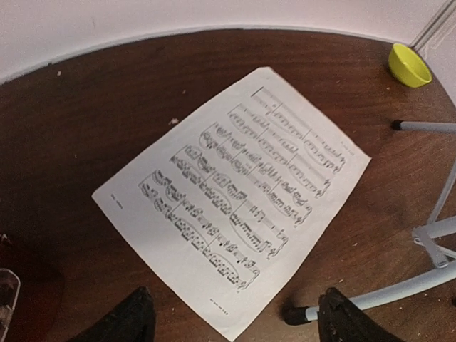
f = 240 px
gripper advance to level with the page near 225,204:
0.153 meters
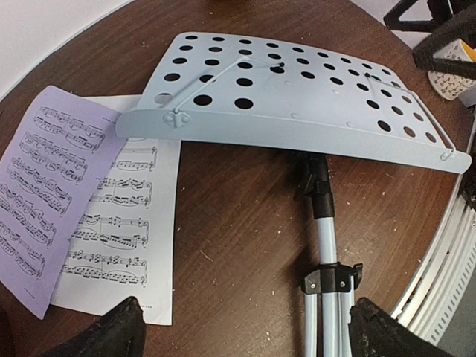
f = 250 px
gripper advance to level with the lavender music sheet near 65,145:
0.220 meters
